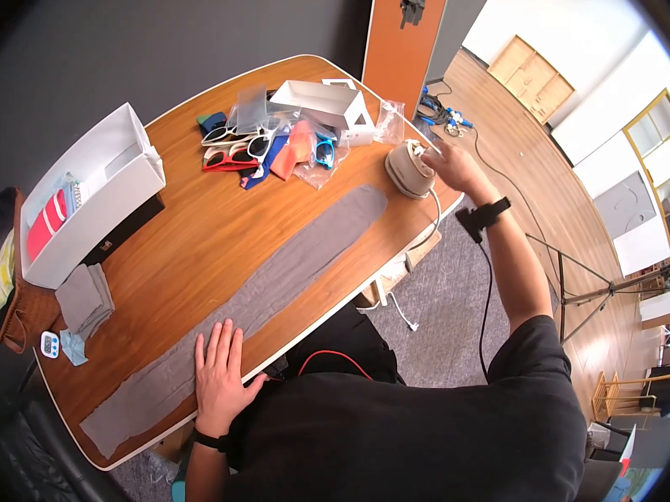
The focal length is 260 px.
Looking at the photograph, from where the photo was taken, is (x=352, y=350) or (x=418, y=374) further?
(x=418, y=374)

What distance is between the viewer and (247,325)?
1.430 feet

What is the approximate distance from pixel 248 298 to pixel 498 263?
1.475 feet

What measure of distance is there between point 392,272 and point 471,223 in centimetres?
62.3

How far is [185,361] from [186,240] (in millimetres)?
240

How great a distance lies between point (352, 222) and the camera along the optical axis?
21.11 inches

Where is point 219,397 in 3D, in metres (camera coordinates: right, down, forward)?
(-0.195, 0.247, 0.350)

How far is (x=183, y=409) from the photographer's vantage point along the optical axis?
35.6 cm

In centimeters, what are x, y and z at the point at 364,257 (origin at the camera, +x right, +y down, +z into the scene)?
(6.0, 1.3, 51.9)

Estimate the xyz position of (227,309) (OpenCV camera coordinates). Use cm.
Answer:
(-20.0, 10.8, 43.9)

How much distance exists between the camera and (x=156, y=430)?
0.318 meters

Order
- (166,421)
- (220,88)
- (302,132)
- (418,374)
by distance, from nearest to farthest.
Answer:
(166,421), (302,132), (220,88), (418,374)

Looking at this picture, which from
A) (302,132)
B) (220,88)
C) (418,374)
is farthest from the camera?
(418,374)

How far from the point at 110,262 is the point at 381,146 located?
71.9cm

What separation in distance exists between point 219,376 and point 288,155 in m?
0.463

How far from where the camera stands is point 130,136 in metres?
0.404

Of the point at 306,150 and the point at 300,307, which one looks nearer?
the point at 300,307

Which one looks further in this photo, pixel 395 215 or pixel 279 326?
pixel 395 215

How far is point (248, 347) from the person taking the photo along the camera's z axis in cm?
42.3

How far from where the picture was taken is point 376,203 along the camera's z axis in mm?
557

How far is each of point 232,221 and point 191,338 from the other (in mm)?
249

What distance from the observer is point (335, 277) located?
49.6 cm

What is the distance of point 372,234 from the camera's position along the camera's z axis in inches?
21.12
